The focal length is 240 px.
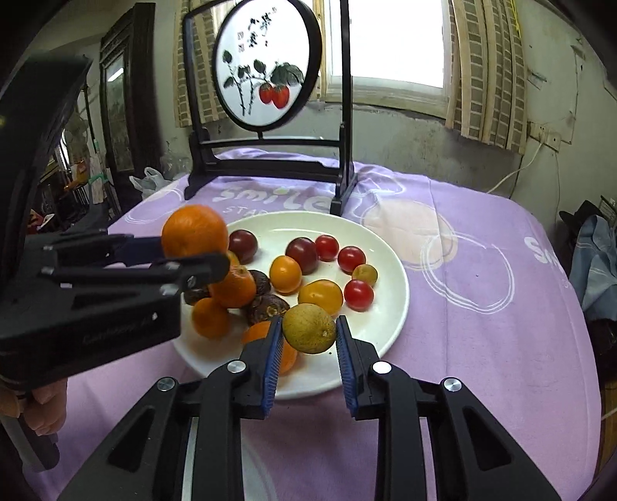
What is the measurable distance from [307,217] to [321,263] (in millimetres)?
79

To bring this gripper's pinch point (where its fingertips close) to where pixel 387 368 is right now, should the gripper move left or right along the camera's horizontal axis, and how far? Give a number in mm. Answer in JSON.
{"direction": "right", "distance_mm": 27}

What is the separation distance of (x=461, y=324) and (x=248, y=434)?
9.04 inches

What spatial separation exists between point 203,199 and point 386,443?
50.2 centimetres

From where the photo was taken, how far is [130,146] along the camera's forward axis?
104.4 centimetres

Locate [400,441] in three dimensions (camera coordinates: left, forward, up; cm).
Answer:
(-2.3, 4.4, -4.5)

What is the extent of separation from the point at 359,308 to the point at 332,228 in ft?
0.422

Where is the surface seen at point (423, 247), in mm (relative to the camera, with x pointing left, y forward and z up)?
(-156, 299, 20)

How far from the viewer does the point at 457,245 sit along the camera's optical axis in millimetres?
296

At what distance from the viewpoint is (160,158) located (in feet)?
4.146

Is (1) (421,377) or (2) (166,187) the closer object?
(1) (421,377)

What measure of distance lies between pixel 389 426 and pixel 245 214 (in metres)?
0.369

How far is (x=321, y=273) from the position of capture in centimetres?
27.4

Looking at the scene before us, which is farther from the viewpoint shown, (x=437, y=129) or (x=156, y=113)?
(x=156, y=113)

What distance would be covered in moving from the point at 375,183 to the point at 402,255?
21.5cm

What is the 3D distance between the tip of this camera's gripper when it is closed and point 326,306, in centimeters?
8.0

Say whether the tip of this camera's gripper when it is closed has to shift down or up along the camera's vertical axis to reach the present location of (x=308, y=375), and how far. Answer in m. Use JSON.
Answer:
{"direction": "down", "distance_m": 0.055}

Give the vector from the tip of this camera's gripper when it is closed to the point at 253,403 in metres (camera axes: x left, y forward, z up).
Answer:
(0.019, -0.066, -0.007)

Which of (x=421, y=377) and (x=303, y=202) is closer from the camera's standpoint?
(x=421, y=377)

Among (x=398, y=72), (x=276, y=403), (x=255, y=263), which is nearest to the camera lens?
(x=276, y=403)

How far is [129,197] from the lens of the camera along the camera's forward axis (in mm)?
1316

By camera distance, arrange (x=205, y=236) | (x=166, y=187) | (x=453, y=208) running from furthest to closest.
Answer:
(x=166, y=187), (x=453, y=208), (x=205, y=236)

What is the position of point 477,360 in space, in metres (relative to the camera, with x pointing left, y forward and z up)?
(-0.164, 0.176, -0.096)

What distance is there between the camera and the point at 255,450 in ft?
0.452

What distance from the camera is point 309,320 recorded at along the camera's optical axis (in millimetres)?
110

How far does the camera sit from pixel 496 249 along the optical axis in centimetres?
28.1

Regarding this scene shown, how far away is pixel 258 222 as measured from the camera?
32.7 cm
